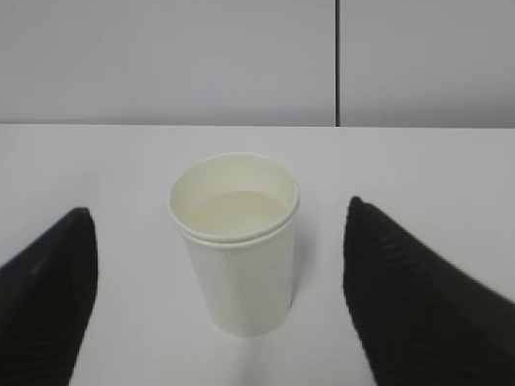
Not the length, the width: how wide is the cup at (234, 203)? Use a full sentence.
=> Width-wise, the cup at (234, 203) comes in at 5.8 cm.
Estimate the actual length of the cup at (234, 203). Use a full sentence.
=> In the real world, the longest dimension of the cup at (234, 203) is about 10.7 cm.
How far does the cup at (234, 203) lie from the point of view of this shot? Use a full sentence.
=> The distance from the camera to the cup at (234, 203) comes out to 29.6 cm.
